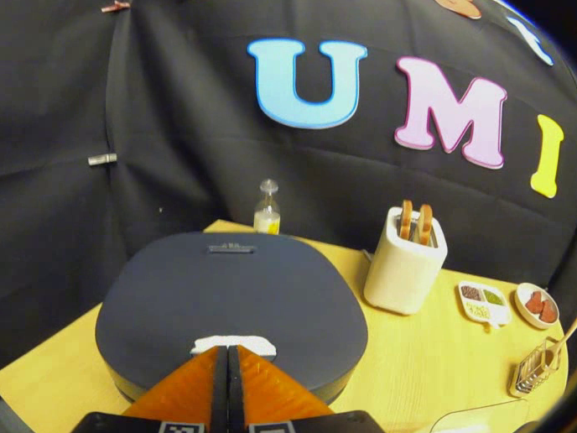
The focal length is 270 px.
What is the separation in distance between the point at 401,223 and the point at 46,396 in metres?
0.672

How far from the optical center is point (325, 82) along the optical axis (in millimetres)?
649

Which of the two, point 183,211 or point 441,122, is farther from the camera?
point 183,211

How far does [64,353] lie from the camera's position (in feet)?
0.823

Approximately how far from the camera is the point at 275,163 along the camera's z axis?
0.761 meters

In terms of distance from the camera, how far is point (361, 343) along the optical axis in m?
0.162

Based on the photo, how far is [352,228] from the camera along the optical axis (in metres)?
0.784

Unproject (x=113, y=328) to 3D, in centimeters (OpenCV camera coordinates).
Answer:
(-11.1, 8.4, 13.6)

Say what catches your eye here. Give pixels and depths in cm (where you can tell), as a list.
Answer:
- wooden table (428, 354): 36.2 cm
- divided dish (479, 301)
- dark blue rice cooker (231, 295): 19.1 cm
- wire chopstick holder (533, 369)
- small bottle (267, 210): 62.8 cm
- white toaster (404, 262): 43.8 cm

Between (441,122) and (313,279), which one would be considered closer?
(313,279)

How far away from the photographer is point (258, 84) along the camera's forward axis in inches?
26.95

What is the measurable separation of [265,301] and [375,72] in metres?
0.710

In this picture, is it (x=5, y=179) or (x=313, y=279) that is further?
(x=5, y=179)

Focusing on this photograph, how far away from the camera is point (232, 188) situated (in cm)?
81.0

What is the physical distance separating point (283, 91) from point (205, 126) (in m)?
0.262

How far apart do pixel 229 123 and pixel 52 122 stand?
1.782ft

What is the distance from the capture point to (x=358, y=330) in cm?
17.4

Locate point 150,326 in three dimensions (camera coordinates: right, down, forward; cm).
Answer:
(-8.7, 8.2, 14.6)
